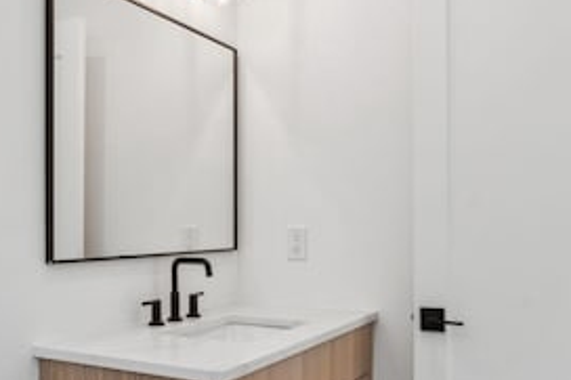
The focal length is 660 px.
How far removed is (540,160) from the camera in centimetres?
210

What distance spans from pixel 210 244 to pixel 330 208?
1.52 feet

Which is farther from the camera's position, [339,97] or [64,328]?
[339,97]

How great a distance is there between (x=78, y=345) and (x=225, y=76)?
1.27 metres

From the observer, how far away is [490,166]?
2154 mm

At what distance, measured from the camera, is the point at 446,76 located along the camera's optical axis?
2221 mm

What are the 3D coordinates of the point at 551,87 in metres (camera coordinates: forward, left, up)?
(2.11, -0.79, 0.30)

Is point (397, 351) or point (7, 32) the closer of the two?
point (7, 32)

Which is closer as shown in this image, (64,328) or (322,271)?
(64,328)

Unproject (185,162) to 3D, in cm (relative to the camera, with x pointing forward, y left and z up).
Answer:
(227, 35, 9)

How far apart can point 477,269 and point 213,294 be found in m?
0.93

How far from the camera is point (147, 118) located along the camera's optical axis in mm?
2098

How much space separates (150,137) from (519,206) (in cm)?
117

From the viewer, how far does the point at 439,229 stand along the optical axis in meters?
2.19

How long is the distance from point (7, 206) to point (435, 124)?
1355 mm

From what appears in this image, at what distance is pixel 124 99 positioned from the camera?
6.53 feet

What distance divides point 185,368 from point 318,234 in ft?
3.82

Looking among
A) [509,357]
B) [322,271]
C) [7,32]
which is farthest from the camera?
[322,271]

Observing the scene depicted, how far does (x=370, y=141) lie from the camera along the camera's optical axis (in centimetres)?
243

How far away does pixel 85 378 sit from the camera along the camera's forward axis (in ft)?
5.07

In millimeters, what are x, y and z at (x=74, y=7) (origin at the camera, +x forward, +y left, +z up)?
(1786, 580, 494)

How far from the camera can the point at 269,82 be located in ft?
8.58

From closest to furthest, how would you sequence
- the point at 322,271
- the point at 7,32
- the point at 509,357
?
1. the point at 7,32
2. the point at 509,357
3. the point at 322,271
